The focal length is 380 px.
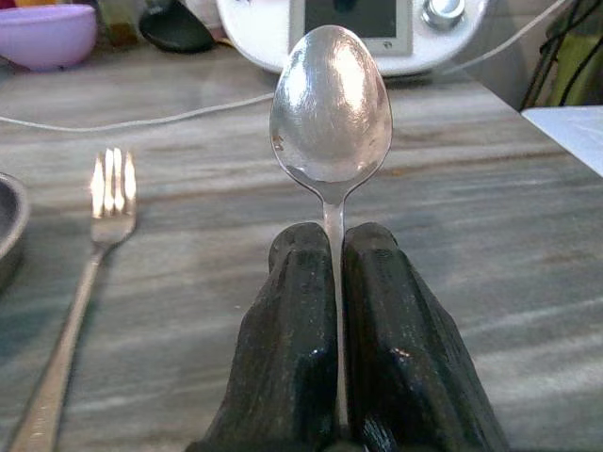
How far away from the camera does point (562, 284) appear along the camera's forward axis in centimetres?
16.6

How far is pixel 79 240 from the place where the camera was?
0.20 m

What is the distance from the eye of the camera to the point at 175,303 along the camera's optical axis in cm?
16.4

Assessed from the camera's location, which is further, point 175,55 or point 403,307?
point 175,55

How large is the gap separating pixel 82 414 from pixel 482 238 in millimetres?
185

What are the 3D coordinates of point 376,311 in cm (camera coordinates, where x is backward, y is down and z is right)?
(-6.6, 1.5, 1.3)

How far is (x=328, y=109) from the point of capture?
0.401ft

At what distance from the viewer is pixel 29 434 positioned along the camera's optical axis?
0.401 feet

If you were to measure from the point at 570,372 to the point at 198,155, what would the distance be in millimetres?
242

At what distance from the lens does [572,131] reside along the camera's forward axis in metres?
0.30

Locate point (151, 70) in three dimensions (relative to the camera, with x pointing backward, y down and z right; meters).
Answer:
(-0.463, -0.183, -0.182)

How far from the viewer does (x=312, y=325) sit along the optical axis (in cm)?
6.2

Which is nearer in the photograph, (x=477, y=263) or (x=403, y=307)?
(x=403, y=307)

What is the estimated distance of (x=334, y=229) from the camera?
118mm

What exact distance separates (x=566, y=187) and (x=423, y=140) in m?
0.10

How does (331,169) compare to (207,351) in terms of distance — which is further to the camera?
(207,351)

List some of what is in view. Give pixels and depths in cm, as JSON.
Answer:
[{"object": "spoon", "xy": [332, 108], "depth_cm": 12.2}]

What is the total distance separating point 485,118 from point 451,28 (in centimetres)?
10.9
